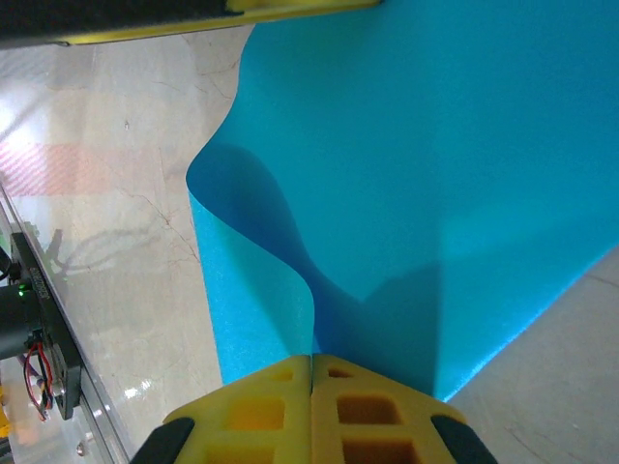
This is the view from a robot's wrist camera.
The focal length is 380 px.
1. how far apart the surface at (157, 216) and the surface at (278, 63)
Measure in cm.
Close to 9.3 cm.
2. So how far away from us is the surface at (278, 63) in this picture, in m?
Looks like 0.096 m.
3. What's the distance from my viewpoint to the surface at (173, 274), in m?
The depth is 0.156 m.
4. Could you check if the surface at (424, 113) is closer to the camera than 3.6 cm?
Nope
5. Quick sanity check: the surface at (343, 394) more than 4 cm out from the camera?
Yep
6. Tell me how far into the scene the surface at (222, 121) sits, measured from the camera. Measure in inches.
Roughly 4.7 in.
